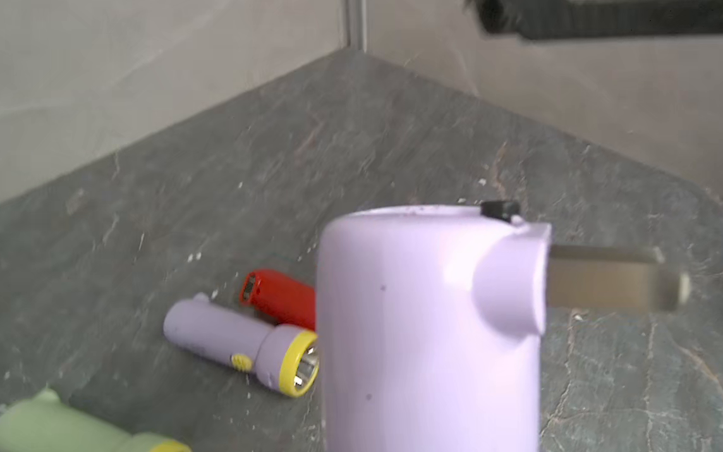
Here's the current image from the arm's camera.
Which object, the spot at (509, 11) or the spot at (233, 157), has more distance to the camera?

the spot at (233, 157)

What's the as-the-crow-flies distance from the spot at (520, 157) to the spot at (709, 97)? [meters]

~0.264 meters

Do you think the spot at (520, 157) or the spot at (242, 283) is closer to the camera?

the spot at (242, 283)

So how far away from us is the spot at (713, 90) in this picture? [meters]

~0.500 meters

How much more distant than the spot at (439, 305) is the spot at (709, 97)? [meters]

~0.454 meters

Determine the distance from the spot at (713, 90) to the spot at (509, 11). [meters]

~0.598 meters

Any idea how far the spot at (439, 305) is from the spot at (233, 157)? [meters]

~0.542 meters

